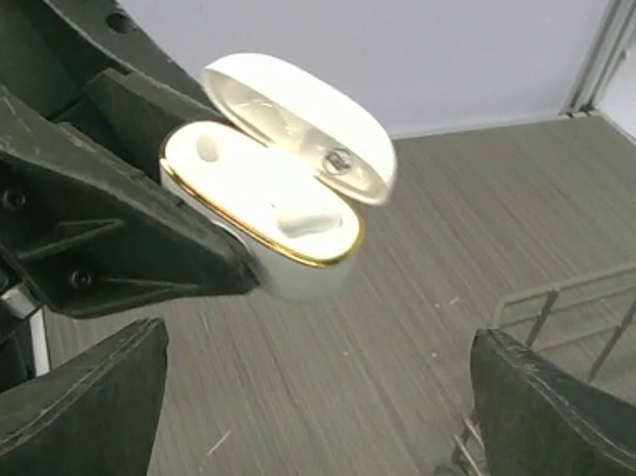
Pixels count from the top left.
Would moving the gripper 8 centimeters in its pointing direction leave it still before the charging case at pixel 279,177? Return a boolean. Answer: false
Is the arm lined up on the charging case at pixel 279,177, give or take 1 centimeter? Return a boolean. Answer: false
